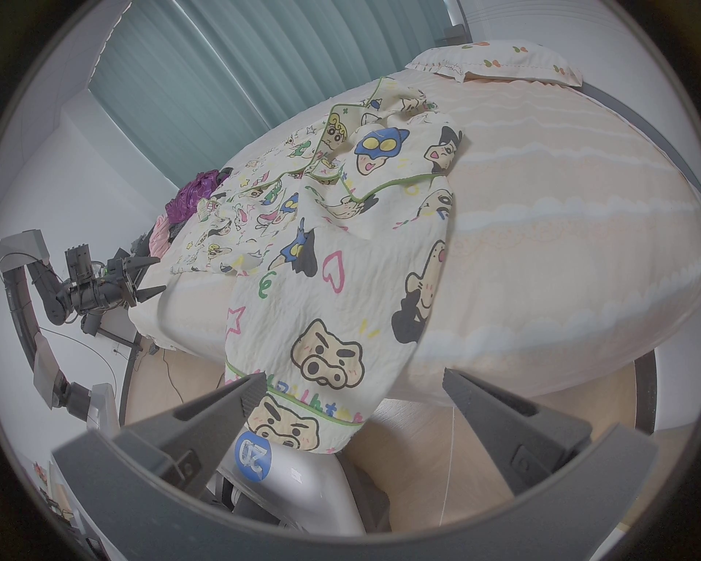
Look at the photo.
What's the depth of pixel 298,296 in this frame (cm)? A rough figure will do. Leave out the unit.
12
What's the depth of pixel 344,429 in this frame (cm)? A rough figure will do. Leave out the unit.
10
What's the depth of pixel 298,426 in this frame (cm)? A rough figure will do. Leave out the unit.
10
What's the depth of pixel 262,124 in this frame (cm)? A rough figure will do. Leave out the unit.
128
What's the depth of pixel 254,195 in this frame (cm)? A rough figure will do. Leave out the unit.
29
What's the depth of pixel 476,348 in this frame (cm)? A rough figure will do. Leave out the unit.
8
